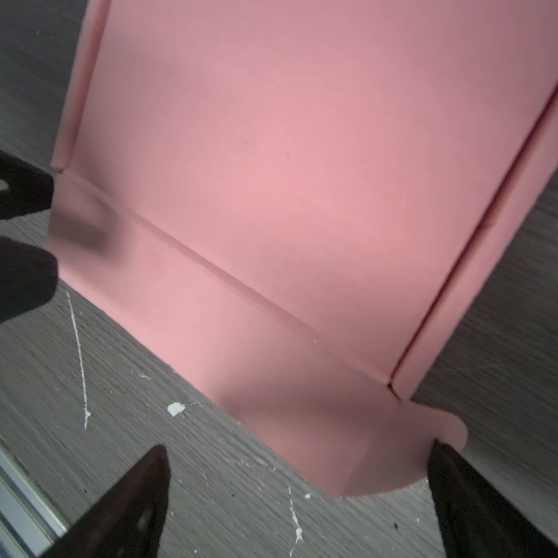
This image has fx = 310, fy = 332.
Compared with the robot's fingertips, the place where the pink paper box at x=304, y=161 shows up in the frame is higher.
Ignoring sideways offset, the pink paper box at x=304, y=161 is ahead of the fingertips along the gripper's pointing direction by 32 mm.
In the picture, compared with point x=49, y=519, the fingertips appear higher.
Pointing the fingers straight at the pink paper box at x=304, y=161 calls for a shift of 2 mm right and 76 mm up.
